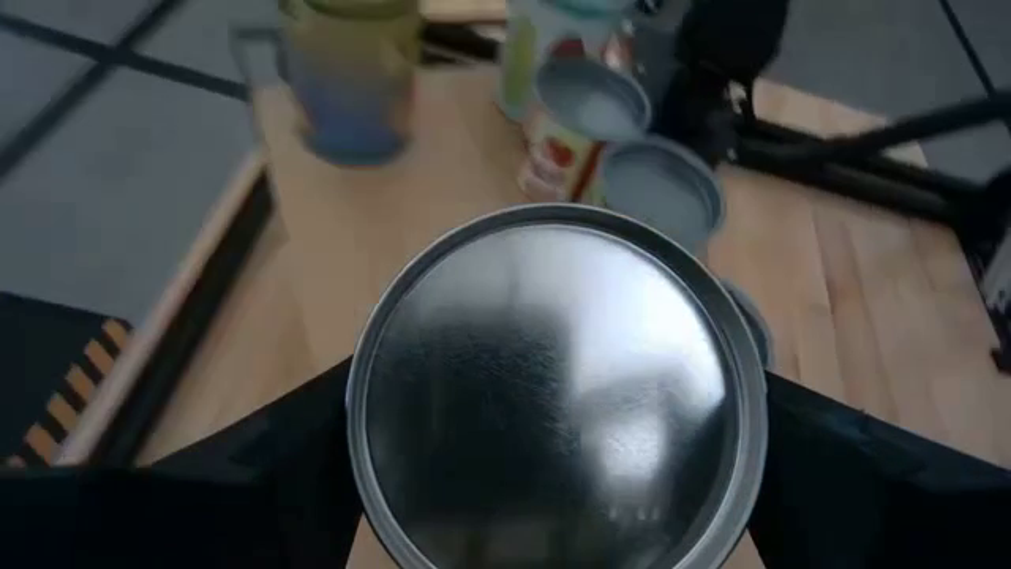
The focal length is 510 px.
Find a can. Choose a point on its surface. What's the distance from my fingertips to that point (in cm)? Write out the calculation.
Where the fingertips would meet: pixel (556, 379), depth ~ 11.0 cm
Can: pixel (654, 184), depth ~ 24.6 cm
Ahead = object depth - fingertip depth = 24.6 - 11.0 = 13.6 cm
Right of the fingertips ~ 6.0 cm
Down from the fingertips ~ -7.0 cm
Straight-line distance = sqrt(ahead**2 + right**2 + down**2) = sqrt(13.6**2 + 6.0**2 + (-7.0)**2) = 16.4 cm
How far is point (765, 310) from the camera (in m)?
0.48
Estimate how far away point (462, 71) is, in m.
0.34
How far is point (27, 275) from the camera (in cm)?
120.1
